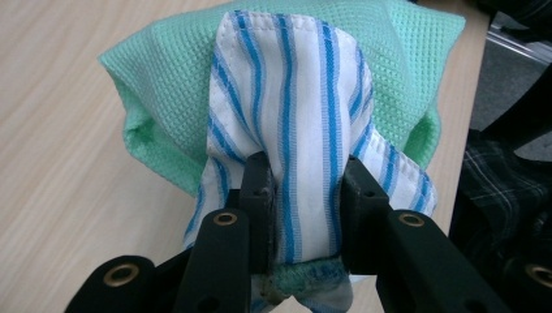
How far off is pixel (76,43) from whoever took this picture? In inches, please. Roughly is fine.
10 inches

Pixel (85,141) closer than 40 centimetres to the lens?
Yes

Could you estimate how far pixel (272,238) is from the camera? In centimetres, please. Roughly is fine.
8 centimetres

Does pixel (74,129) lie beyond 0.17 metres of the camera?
Yes

